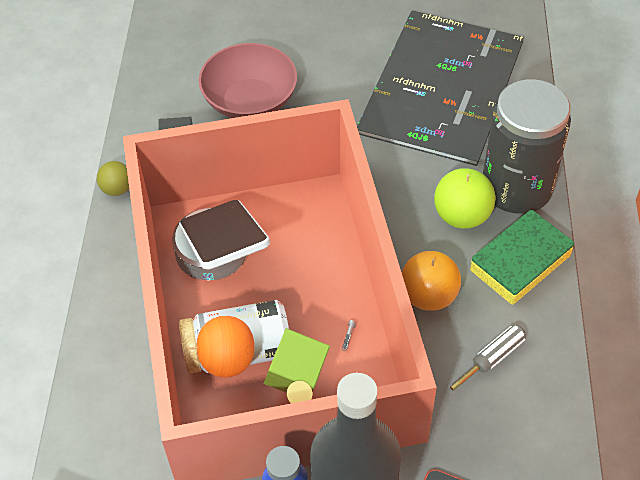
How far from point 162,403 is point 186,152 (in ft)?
1.10

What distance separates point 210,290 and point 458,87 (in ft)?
1.42

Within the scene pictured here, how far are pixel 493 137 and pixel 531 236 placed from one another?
0.402ft

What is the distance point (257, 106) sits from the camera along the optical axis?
4.460ft

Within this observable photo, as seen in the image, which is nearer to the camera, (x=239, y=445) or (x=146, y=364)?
(x=239, y=445)

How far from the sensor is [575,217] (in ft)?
6.60

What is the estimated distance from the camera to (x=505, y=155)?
3.868 feet

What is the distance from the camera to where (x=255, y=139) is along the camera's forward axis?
3.969 feet

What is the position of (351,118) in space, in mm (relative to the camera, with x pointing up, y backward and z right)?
(138, -1188, 36)

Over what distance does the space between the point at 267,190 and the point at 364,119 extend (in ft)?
0.53

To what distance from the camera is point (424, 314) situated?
46.26 inches

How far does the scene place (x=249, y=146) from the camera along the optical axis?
1.22 meters

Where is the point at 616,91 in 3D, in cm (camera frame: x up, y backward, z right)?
(31.2, -220.2, 62.3)

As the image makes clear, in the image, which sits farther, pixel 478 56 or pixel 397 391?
pixel 478 56

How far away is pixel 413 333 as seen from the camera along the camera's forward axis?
1022 mm

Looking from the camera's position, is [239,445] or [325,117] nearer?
[239,445]

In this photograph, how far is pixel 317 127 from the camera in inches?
47.84
